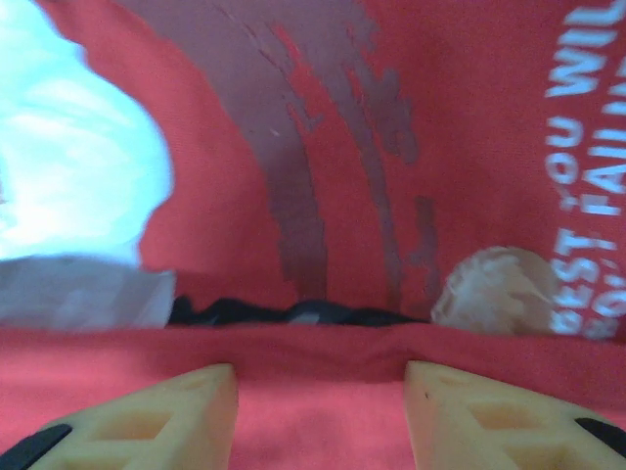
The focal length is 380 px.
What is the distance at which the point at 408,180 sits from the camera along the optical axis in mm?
86

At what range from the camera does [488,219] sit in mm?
87

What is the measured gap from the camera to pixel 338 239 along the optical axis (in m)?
0.09

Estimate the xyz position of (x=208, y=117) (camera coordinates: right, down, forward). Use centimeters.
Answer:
(-2.4, -2.7, 8.7)

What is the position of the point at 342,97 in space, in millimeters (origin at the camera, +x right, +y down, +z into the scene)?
(6, -30, 84)

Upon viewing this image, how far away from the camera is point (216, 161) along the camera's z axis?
8.9 cm

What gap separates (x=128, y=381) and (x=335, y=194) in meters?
0.07

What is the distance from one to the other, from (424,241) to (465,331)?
0.074 feet

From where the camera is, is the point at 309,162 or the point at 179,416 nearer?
the point at 179,416

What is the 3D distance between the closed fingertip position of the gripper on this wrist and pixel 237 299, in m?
0.03

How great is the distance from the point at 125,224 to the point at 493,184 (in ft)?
0.28

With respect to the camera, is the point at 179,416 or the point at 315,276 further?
the point at 315,276

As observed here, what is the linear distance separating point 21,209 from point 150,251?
0.03 meters

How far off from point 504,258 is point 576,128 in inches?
1.26

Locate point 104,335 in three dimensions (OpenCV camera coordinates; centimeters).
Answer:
(-5.2, 2.5, 9.4)

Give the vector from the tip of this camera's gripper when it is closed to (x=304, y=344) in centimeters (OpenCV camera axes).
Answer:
(-0.4, -1.0, -0.3)

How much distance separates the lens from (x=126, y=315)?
97 millimetres

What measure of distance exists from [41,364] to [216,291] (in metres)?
0.05

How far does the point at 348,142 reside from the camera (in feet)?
0.28

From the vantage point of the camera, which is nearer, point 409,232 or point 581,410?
point 581,410

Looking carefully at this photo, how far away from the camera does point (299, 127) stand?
0.09 metres

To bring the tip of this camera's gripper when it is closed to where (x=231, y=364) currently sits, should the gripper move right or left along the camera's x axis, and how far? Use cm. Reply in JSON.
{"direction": "left", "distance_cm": 2.1}

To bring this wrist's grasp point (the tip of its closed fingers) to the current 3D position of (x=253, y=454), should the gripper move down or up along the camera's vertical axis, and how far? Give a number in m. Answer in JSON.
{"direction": "down", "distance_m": 0.023}

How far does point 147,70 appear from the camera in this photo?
0.09 meters

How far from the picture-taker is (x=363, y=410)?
0.10 meters
